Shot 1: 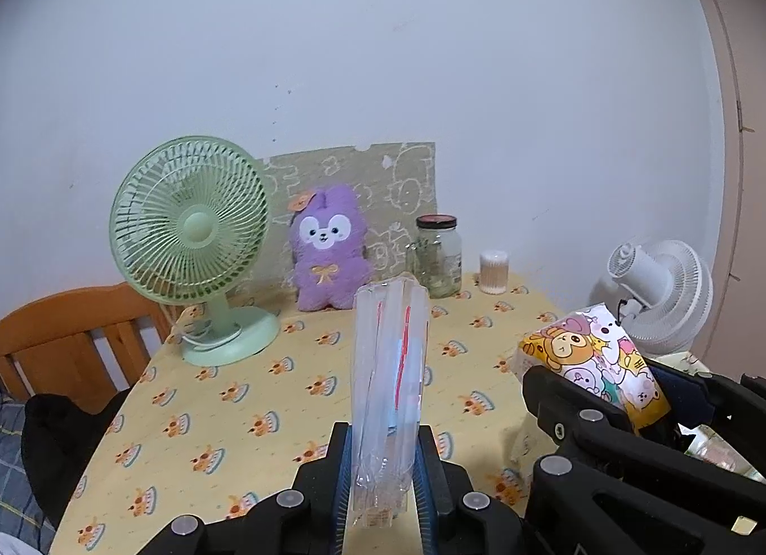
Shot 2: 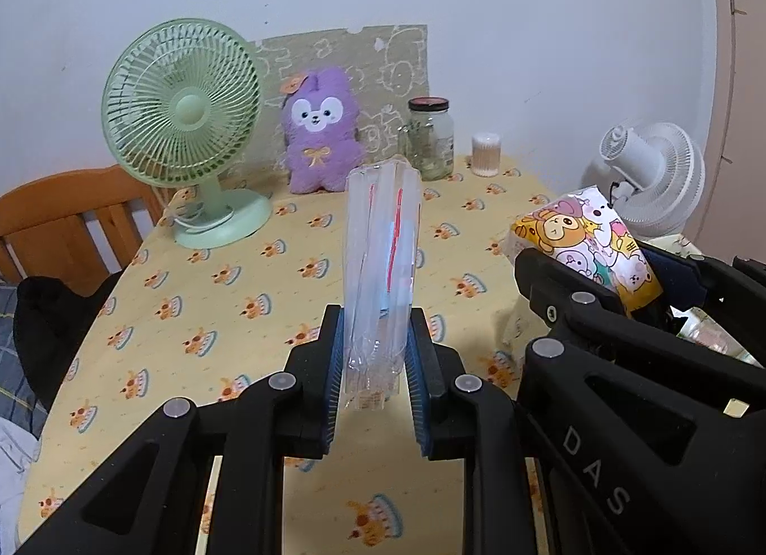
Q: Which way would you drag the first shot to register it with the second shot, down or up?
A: up
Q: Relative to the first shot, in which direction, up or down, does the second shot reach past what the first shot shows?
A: down
